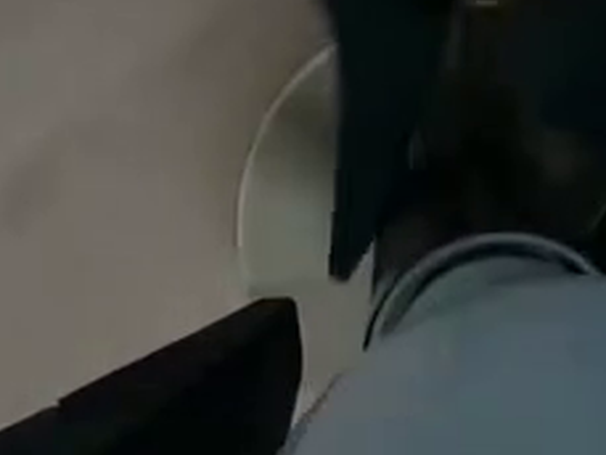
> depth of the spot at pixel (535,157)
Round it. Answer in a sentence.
I'd estimate 16 centimetres.
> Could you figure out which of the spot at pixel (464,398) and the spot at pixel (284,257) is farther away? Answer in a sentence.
The spot at pixel (284,257) is deeper.
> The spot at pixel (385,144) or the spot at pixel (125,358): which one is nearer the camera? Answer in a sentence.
The spot at pixel (385,144) is closest.
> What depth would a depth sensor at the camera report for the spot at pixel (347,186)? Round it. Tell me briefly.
16 centimetres.
